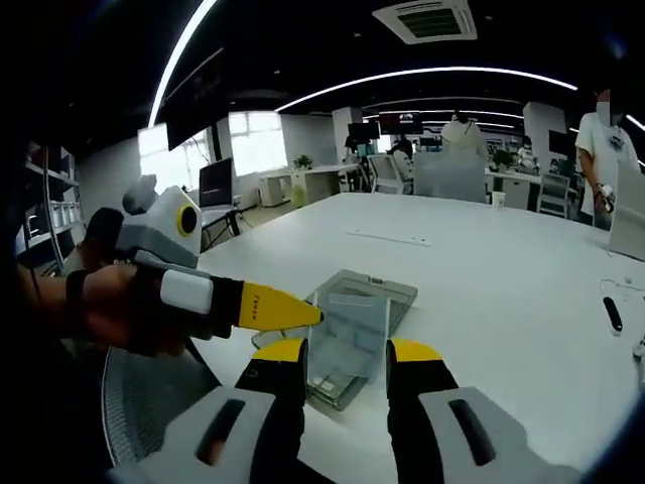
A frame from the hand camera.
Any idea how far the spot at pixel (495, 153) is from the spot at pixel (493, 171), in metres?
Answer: ~0.45 m
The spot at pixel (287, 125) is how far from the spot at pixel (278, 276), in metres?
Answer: ~5.70 m
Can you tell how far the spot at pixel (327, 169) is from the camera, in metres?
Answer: ~4.04 m
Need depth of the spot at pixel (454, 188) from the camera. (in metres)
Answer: ~1.10 m
